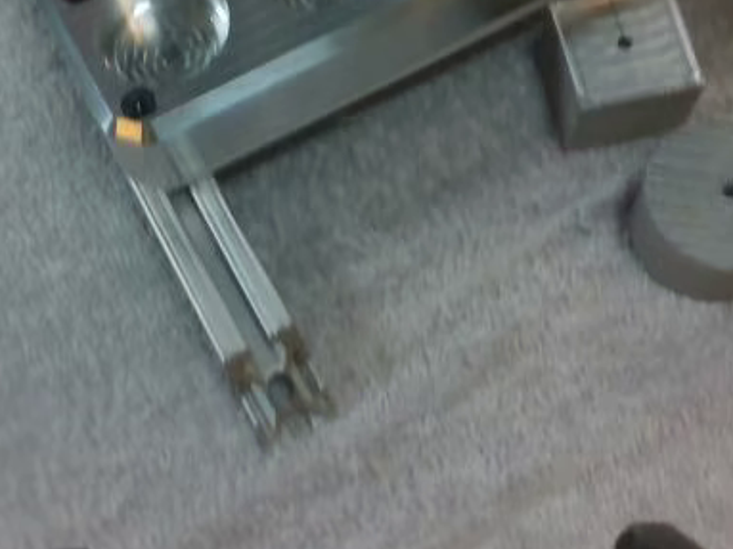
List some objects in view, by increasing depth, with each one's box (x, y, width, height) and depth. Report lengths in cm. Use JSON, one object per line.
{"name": "black plastic part", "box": [121, 88, 36, 33], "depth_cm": 33.9}
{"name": "metal rail", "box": [130, 180, 207, 268], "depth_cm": 34.7}

